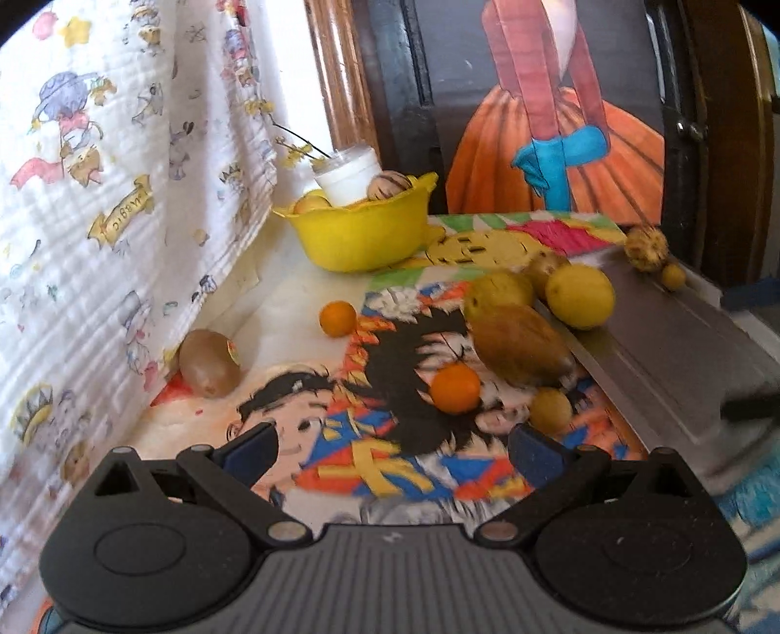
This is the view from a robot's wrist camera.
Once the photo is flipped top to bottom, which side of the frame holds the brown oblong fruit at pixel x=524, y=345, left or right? Right.
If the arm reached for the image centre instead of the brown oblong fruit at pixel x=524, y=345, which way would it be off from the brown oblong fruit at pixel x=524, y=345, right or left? Left.
